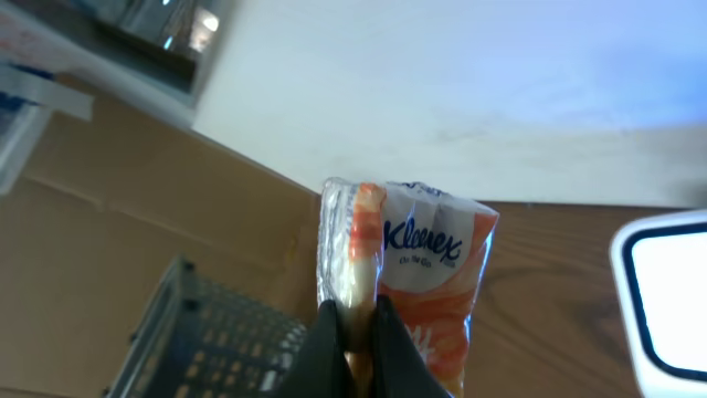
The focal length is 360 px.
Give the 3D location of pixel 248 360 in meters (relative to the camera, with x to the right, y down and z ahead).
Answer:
(-0.118, 0.189, 0.413)

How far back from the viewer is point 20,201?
0.697 meters

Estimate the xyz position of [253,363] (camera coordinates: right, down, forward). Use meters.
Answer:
(-0.113, 0.193, 0.417)

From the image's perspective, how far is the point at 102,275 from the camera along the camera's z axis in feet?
2.491

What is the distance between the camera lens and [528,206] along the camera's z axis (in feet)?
1.327

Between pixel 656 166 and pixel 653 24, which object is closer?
pixel 653 24

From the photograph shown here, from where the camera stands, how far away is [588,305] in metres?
0.308

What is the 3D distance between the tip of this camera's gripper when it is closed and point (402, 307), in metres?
0.018

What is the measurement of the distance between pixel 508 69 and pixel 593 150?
104 millimetres

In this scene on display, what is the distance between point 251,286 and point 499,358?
2.240 feet

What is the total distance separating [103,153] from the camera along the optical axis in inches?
29.83

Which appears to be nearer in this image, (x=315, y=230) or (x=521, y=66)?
(x=521, y=66)

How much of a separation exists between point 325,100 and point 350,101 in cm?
3.6

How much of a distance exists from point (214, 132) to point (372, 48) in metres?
0.594

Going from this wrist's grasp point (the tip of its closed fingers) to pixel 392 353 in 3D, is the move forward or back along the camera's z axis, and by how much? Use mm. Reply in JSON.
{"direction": "back", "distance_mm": 30}

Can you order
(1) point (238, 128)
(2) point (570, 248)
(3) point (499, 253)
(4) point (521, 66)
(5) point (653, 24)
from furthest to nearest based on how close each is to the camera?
(1) point (238, 128) → (3) point (499, 253) → (2) point (570, 248) → (4) point (521, 66) → (5) point (653, 24)

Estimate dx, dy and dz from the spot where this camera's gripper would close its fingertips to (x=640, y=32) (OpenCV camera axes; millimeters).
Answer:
(136, -112, 71)

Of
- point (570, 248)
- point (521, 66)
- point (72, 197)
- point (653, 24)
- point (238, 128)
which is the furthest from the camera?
point (72, 197)

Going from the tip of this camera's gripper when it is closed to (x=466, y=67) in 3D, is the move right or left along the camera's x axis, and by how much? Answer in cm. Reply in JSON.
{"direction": "right", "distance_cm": 7.8}

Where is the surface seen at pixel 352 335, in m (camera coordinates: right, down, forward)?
(0.001, 0.031, 0.080)

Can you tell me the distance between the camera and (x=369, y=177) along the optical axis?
1.975 feet

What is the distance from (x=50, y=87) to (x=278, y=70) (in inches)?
25.35

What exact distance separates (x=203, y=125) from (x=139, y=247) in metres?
0.308

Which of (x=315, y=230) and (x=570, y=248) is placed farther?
(x=315, y=230)

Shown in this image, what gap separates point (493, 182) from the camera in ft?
1.314

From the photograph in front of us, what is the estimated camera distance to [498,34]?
0.202 m

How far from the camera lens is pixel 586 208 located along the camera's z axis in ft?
1.142
